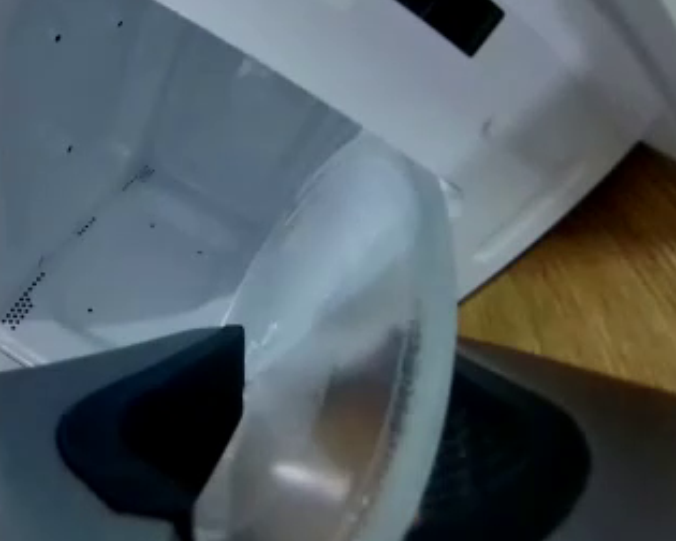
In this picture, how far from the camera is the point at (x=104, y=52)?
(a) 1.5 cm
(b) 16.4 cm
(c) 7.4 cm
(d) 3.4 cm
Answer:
b
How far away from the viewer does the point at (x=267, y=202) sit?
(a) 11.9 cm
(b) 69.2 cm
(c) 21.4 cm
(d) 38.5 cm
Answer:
d
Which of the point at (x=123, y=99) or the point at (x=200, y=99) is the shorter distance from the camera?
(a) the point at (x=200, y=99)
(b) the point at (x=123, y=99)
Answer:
b
